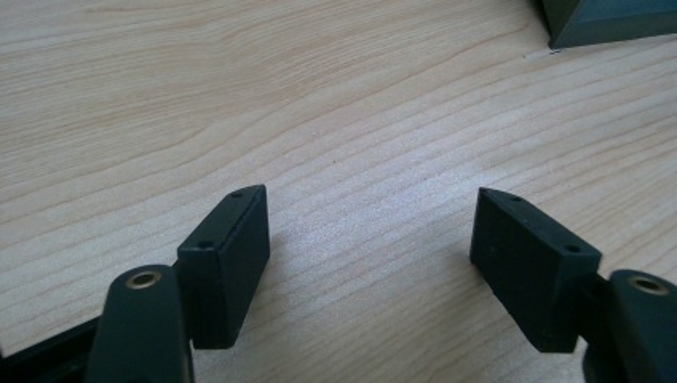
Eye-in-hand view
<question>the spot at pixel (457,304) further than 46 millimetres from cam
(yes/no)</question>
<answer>yes</answer>
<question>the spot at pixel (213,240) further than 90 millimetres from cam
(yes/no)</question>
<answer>no</answer>
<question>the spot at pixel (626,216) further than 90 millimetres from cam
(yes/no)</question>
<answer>yes</answer>
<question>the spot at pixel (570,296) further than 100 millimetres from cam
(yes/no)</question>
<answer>no</answer>
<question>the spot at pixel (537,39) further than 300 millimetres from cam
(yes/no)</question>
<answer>no</answer>
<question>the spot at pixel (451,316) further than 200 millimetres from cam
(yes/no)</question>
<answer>no</answer>
